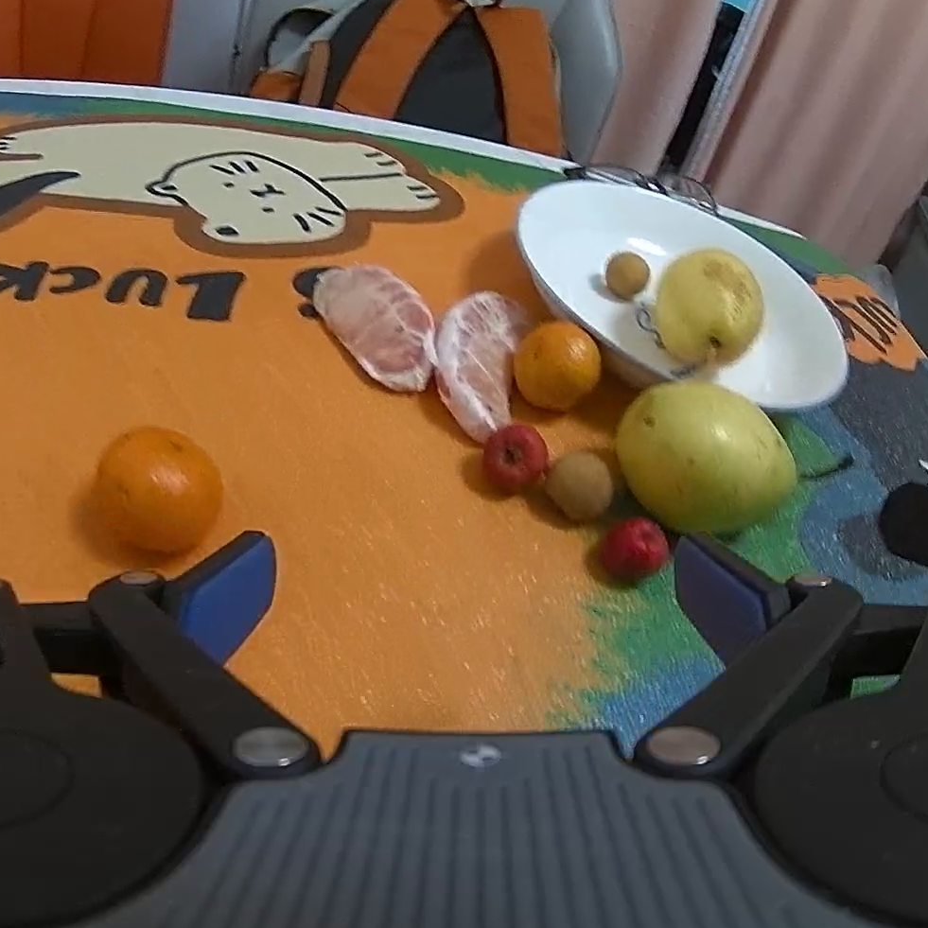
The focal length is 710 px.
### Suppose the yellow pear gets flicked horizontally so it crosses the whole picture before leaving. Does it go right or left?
Left

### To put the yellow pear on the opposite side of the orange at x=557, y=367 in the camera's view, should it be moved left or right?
Left

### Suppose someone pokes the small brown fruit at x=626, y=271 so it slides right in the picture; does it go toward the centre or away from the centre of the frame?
Away from the centre

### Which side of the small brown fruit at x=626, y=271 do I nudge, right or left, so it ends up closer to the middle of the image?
Right

